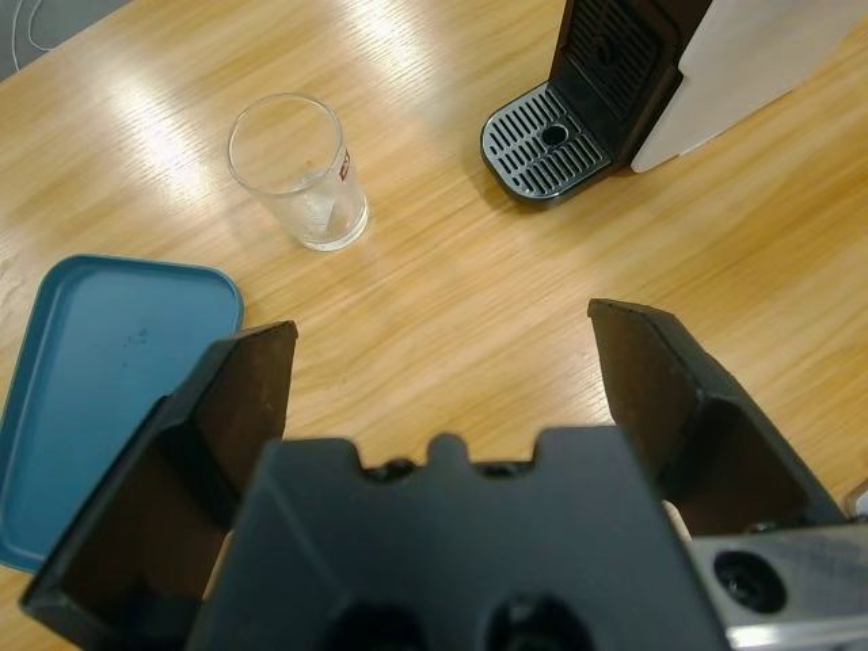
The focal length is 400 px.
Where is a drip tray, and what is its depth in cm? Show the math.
Position in the image: (540, 149)
Endpoints: (505, 106), (573, 191)
Size in the image = sqrt((573 - 505)**2 + (191 - 106)**2) = 109 px
Actual size ~ 8.5 cm
Depth = focal length * actual size / size in the image = 400 * 8.5 / 109 = 31.2 cm
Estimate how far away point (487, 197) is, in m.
0.32
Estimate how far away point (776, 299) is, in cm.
29.5
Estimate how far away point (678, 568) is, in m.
0.04
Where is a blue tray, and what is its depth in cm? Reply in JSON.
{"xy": [118, 328], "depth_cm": 31.4}
